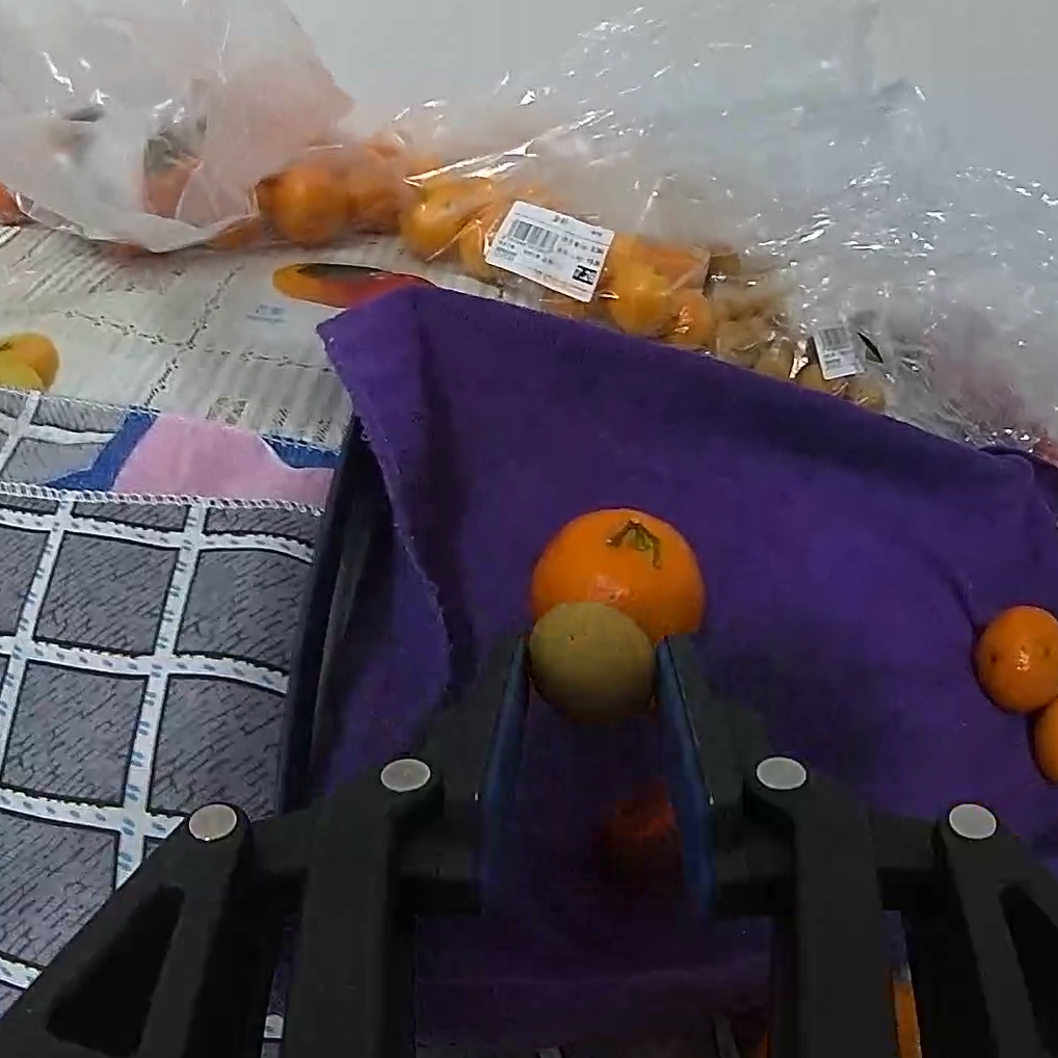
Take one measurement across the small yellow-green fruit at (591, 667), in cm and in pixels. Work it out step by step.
Physical span ≈ 2.3 cm
Edges: (591, 602), (591, 722)
Span in the image = 722 - 602 = 120 px
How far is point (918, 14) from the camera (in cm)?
28.5
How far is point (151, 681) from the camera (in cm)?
11.5
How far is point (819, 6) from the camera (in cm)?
22.3
